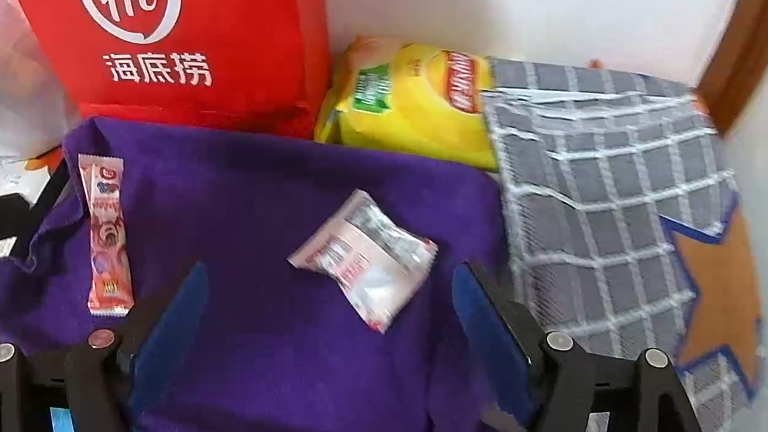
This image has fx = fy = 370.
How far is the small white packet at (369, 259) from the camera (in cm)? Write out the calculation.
Real size ≈ 7.1 cm
Opposite edges: (324, 223), (413, 294)
Size in pixels = sqrt((413 - 324)^2 + (294 - 223)^2) = 114 px
Depth = focal length * real size / size in pixels = 370 * 7.1 / 114 = 23.0 cm
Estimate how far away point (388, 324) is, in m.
0.207
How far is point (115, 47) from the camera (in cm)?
22.7
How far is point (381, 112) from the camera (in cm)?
26.7
